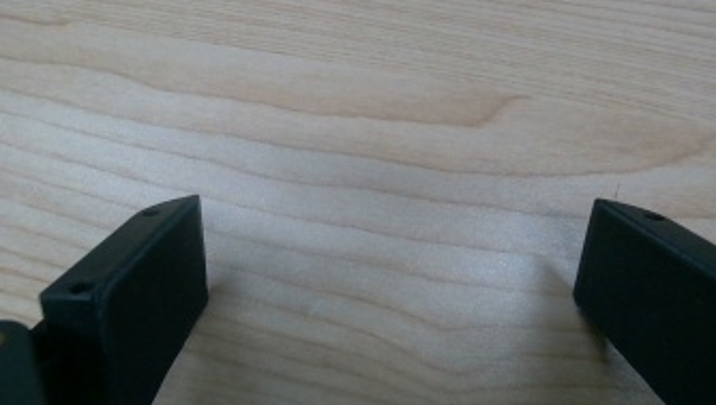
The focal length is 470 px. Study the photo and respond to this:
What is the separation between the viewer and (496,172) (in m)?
0.14

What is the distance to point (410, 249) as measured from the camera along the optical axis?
0.14 metres

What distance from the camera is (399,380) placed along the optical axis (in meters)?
0.13

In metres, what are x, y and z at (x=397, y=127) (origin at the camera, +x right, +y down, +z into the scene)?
(0.013, -0.024, 0.150)

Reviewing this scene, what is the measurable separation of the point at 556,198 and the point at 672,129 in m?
0.04

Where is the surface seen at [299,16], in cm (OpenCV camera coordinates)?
(-2.1, -6.7, 16.5)

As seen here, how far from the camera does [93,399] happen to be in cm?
6.8

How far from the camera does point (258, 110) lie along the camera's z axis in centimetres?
15.2

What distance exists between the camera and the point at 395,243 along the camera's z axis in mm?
138

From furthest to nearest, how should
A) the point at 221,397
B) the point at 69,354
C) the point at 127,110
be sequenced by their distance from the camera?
the point at 127,110 → the point at 221,397 → the point at 69,354

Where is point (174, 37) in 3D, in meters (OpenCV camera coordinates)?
(-0.065, -0.058, 0.163)

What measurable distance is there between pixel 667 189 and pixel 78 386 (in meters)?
0.16

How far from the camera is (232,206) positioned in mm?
142

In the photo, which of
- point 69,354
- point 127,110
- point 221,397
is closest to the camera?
point 69,354

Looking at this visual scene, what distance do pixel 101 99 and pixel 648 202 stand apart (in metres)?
0.18

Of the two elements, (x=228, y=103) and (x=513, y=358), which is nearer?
(x=513, y=358)

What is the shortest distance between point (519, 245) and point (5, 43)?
18.9cm

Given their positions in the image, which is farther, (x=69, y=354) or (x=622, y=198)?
(x=622, y=198)

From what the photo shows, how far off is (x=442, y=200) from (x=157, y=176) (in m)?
0.09

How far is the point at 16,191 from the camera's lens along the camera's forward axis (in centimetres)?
14.2

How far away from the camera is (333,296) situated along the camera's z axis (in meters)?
0.13

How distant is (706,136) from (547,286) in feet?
0.23
